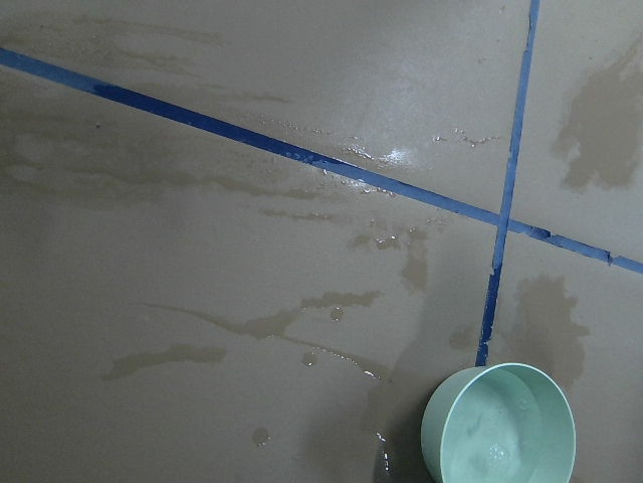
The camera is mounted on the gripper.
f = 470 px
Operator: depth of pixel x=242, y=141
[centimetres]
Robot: 32.5 cm
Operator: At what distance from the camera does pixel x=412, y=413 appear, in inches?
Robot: 14.0 in
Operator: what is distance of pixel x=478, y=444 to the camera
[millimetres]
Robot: 366 mm
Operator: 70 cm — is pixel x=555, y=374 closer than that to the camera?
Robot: Yes
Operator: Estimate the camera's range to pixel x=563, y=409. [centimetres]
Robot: 35.7 cm
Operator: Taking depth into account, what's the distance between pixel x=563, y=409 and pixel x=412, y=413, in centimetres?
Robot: 11.6 cm
